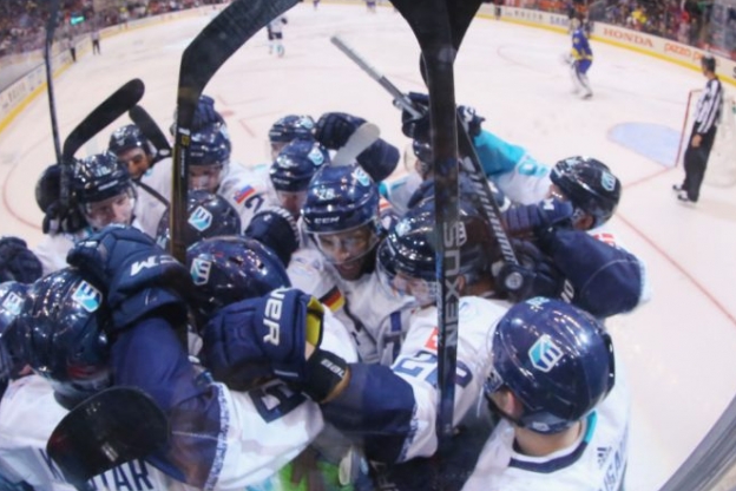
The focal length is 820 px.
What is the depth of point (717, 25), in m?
1.67
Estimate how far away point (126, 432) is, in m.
1.46
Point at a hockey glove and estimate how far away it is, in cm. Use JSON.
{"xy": [273, 345], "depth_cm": 152.6}
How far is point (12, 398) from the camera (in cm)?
169.3
